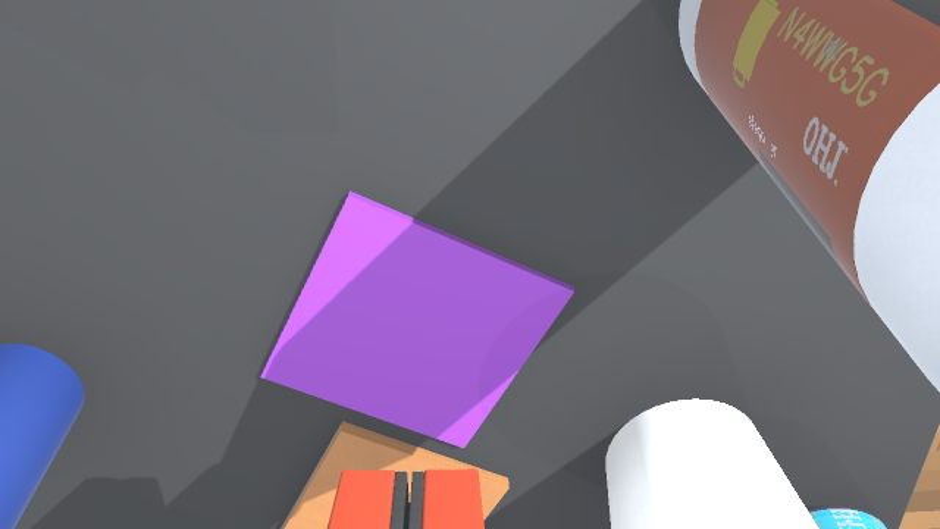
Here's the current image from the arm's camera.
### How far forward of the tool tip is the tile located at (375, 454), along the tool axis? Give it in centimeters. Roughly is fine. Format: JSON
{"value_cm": 10}

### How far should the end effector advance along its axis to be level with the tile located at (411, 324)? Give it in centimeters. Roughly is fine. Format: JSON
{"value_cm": 10}

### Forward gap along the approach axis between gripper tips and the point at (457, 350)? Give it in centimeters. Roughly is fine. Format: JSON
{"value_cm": 10}

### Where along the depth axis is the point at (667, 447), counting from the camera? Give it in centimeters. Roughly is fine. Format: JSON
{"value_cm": 24}

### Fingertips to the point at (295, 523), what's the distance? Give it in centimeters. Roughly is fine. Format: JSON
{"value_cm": 16}

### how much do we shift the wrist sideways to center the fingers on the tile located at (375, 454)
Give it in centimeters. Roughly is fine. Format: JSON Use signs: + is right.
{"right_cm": -2}

